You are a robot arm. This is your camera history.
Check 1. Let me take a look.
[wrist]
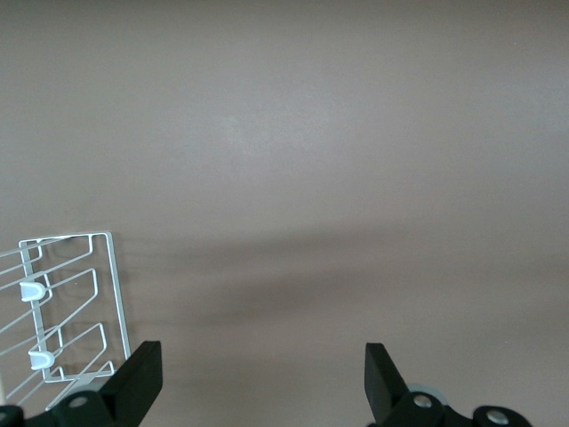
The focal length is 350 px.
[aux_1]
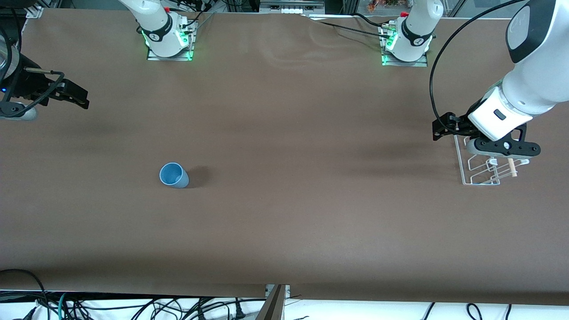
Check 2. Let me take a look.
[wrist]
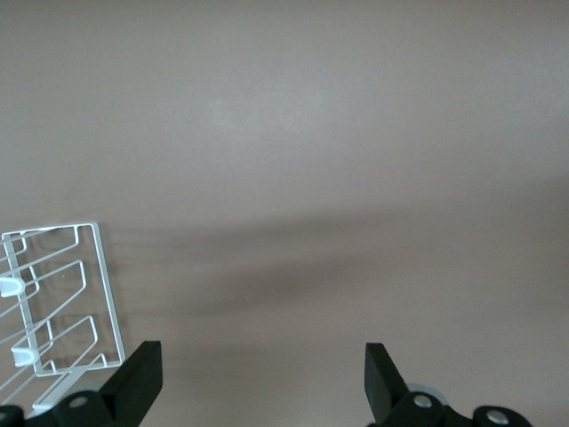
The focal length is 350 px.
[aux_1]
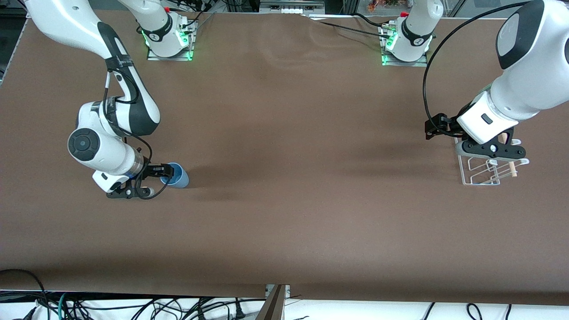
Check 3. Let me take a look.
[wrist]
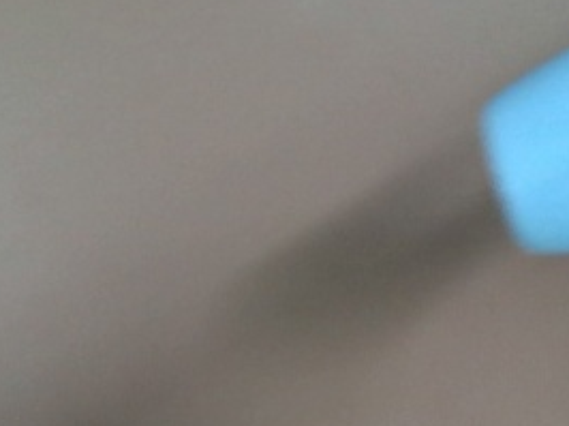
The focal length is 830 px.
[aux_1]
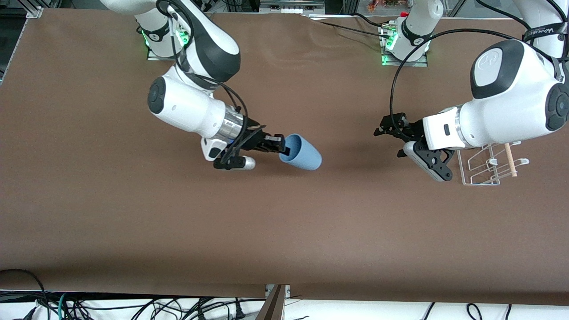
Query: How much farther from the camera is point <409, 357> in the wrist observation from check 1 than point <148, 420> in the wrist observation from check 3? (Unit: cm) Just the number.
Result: 7.7
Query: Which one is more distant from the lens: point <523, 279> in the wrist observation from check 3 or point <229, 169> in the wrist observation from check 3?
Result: point <523, 279> in the wrist observation from check 3
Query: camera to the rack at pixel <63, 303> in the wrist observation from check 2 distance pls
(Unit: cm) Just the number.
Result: 47.8
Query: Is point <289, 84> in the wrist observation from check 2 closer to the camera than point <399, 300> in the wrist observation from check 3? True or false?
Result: true
